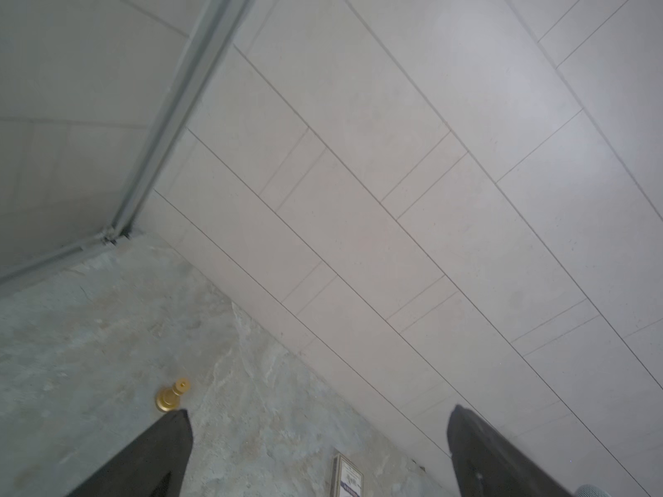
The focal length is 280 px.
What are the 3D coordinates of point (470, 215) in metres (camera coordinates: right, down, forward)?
(0.218, -0.048, 0.449)

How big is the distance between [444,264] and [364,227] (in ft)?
0.495

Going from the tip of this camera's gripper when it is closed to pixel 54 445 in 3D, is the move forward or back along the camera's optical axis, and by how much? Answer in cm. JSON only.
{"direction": "forward", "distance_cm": 14.6}

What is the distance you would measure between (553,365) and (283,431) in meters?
0.504

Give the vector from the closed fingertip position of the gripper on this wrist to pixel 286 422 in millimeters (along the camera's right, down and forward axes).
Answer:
(-68, 207, 338)

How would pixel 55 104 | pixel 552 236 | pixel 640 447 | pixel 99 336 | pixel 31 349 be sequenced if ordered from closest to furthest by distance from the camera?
pixel 55 104, pixel 31 349, pixel 99 336, pixel 552 236, pixel 640 447

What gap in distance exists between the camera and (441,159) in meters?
0.424

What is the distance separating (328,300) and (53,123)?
429 mm

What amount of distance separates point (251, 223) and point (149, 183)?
6.96 inches

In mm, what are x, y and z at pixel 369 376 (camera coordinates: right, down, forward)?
(79, 255, 579)

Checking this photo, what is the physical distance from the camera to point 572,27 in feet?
1.181

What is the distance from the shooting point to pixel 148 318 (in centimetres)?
38.0

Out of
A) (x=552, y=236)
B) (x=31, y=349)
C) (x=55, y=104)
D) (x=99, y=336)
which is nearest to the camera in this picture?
(x=55, y=104)

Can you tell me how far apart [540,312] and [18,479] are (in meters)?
0.691

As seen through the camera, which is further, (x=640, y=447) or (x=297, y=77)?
(x=640, y=447)

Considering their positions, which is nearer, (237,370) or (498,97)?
(498,97)

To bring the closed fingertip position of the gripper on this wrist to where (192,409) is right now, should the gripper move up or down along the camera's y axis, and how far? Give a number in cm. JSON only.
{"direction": "down", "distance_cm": 14.0}

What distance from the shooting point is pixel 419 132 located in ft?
1.355

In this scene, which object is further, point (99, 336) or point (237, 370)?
point (237, 370)

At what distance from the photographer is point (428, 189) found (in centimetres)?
44.2

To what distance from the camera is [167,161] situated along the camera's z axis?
17.93 inches

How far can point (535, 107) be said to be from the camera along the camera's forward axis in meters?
0.390

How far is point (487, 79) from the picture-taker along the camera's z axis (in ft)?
1.260

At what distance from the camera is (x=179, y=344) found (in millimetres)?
388

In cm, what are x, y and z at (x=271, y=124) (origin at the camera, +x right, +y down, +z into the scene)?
(-9.3, -17.6, 42.8)

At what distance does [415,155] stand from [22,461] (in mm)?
535

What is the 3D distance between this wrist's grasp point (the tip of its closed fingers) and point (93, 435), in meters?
0.316
